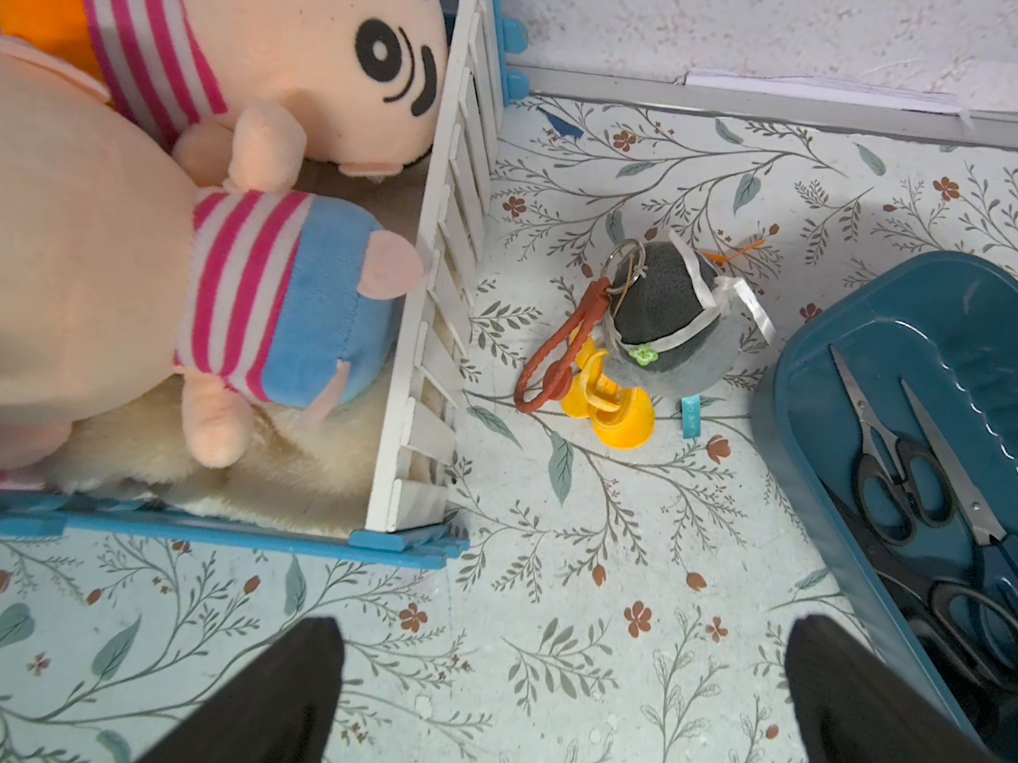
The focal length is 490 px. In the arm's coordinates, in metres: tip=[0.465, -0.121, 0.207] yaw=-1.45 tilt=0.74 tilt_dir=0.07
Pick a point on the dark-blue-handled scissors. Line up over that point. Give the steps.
Dark-blue-handled scissors: pixel (1012, 561)
Going straight down, the gripper lands at: (562, 554)
Error right in the image: about 0.257 m
Error up in the image: about -0.006 m
Image right, in the arm's axes = (cos(yaw), sin(yaw)) = (cos(-1.45), sin(-1.45)) = (0.121, -0.993)
Image up, in the arm's axes = (-sin(yaw), cos(yaw)) = (0.993, 0.121)
Move = error right * image right + error up * image up = 0.257 * (0.121, -0.993) + (-0.006) * (0.993, 0.121) = (0.025, -0.256) m
New position = tip + move = (0.465, -0.121) + (0.025, -0.256) = (0.490, -0.377) m
Distance to move = sqrt(0.025^2 + (-0.256)^2) = 0.257 m
Already lined up (within 0.02 m)? 0.257 >= 0.02, so no
